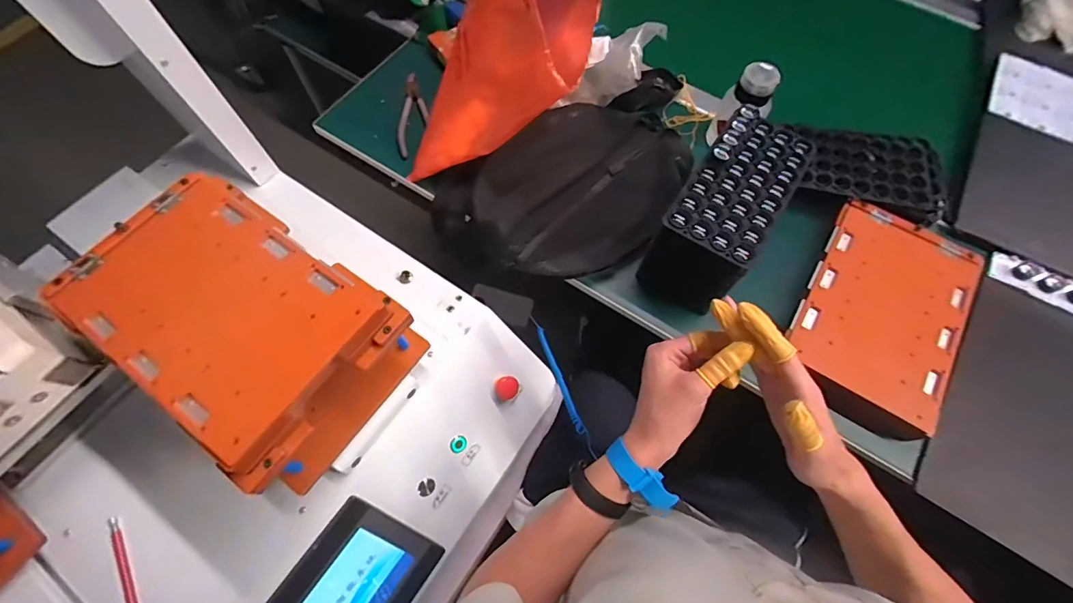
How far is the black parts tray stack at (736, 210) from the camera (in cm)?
53.6
